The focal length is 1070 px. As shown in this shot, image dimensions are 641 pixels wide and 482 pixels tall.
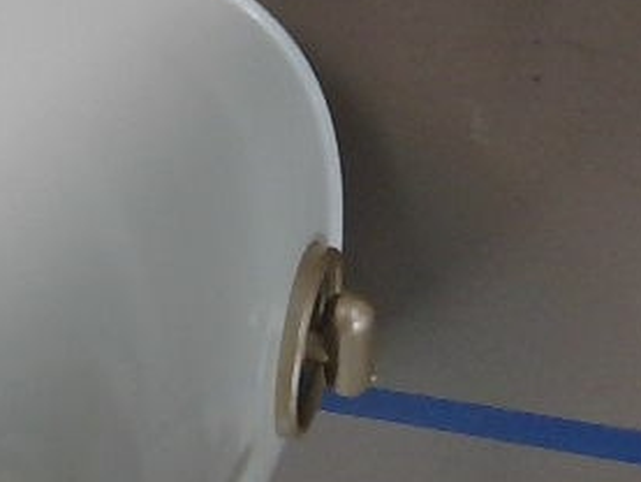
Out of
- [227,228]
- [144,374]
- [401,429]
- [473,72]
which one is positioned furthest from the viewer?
[401,429]

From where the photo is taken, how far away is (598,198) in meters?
0.231

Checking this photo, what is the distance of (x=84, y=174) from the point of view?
15.4 centimetres

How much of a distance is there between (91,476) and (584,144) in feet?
0.423

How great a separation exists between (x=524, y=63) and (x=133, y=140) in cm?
9.1

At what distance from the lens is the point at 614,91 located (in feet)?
0.717

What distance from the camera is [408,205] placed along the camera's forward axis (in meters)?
0.243

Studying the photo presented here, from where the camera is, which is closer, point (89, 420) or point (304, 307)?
point (89, 420)

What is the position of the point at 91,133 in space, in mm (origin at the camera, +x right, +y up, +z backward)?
(-34, 16, -159)

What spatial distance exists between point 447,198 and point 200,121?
0.257 feet

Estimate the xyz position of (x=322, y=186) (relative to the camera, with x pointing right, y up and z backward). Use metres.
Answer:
(0.000, 0.011, -0.216)

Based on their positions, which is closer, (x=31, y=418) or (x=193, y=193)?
(x=31, y=418)

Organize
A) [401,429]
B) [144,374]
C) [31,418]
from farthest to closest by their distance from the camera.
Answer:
1. [401,429]
2. [144,374]
3. [31,418]

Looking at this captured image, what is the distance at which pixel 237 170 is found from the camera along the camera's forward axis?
7.19 inches

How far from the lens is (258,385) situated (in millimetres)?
190

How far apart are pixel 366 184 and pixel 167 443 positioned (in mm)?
99

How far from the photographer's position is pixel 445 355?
26.0 cm

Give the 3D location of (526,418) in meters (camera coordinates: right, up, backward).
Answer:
(0.049, -0.042, -0.263)

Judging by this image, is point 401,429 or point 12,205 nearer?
point 12,205

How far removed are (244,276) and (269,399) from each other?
2.7cm

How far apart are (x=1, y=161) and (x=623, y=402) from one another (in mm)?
164

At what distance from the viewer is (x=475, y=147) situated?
0.759 ft

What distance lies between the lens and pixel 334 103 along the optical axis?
23.4cm
